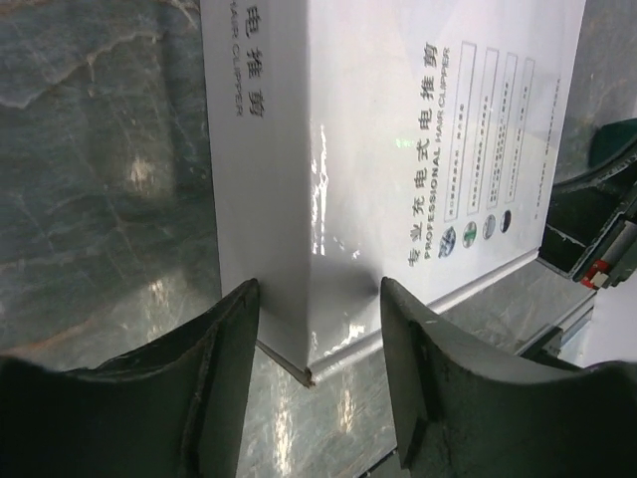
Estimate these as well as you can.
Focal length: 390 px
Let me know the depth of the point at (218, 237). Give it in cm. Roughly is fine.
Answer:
17 cm
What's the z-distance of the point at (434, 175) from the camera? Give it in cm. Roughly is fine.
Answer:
16 cm
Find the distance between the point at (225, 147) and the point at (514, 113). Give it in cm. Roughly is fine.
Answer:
14 cm
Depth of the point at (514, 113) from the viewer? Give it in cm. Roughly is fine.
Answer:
19 cm
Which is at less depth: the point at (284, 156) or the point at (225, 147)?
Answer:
The point at (284, 156)
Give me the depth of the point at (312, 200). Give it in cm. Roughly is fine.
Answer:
12 cm
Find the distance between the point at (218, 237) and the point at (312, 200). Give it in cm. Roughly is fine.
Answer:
6 cm
